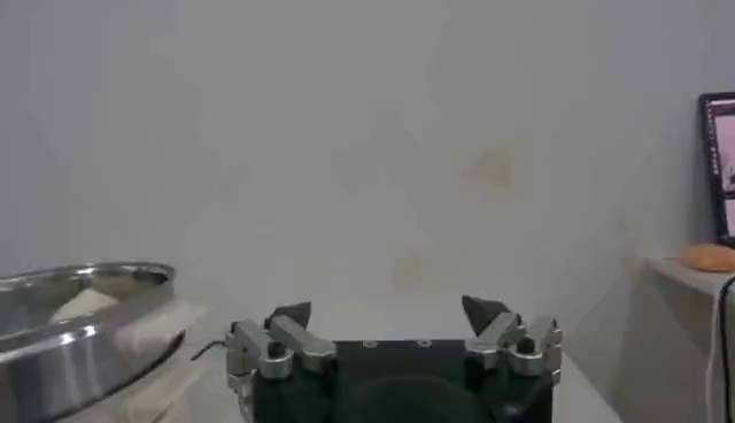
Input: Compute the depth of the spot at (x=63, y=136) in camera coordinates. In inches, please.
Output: 29.2 in
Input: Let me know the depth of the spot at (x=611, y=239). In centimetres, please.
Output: 64.4 cm
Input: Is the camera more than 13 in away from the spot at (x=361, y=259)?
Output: yes
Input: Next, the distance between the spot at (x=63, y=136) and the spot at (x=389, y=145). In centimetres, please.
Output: 65.5 cm
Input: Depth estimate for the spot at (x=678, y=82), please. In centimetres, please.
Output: 61.2 cm
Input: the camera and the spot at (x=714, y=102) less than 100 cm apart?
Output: yes
